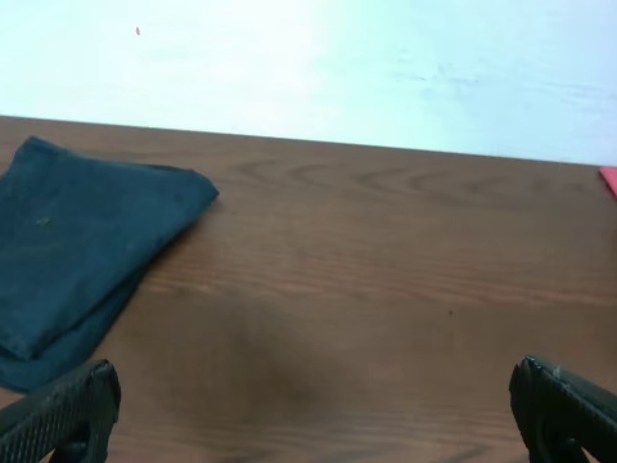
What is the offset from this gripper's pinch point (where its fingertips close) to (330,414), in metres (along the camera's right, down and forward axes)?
(0.022, 0.155, 0.334)

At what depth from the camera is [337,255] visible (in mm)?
585

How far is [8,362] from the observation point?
396 mm

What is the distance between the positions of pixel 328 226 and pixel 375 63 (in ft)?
0.920

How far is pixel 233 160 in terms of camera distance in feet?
2.334

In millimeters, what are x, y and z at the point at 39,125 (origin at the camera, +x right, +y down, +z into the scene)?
(-462, -182, 720)

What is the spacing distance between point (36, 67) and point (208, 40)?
285 millimetres

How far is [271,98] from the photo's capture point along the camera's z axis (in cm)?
71.3

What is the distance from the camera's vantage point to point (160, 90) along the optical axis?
700mm

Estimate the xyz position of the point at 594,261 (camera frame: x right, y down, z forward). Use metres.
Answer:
(0.444, 0.047, 0.633)

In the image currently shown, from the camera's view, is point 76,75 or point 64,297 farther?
point 76,75

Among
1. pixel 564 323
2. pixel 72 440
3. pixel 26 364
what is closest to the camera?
pixel 72 440

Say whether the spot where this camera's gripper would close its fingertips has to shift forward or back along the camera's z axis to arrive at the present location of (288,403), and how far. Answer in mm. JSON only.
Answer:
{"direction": "forward", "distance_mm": 339}

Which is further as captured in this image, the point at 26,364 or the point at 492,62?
the point at 492,62

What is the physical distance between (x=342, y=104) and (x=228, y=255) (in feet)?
1.117

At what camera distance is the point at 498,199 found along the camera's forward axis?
71.3 centimetres

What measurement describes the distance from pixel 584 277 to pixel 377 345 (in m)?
0.353

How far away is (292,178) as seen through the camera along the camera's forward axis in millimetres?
695

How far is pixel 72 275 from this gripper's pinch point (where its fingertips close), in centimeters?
39.5

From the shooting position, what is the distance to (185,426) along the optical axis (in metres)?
0.406

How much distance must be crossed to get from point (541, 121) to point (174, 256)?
67.5 centimetres

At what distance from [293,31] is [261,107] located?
5.49 inches

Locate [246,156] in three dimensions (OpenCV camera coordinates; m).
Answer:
(-0.107, -0.129, 0.721)

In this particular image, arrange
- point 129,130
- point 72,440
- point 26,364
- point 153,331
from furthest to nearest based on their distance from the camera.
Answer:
point 129,130 > point 153,331 > point 26,364 > point 72,440

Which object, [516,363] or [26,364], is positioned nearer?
[26,364]

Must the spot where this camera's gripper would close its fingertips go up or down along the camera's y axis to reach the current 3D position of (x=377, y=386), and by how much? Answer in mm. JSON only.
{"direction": "down", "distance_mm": 136}

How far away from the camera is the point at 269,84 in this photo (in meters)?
0.694
